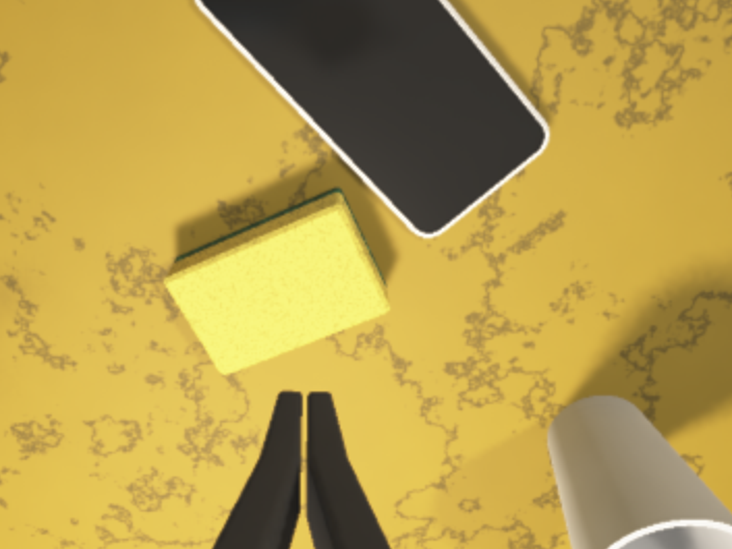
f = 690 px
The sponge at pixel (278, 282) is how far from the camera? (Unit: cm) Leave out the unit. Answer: 30.0
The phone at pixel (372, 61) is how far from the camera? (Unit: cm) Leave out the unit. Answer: 27.8
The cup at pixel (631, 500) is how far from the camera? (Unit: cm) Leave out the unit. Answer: 28.9
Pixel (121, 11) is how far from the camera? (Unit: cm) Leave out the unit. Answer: 27.2
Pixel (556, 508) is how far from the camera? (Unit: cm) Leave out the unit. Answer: 39.5
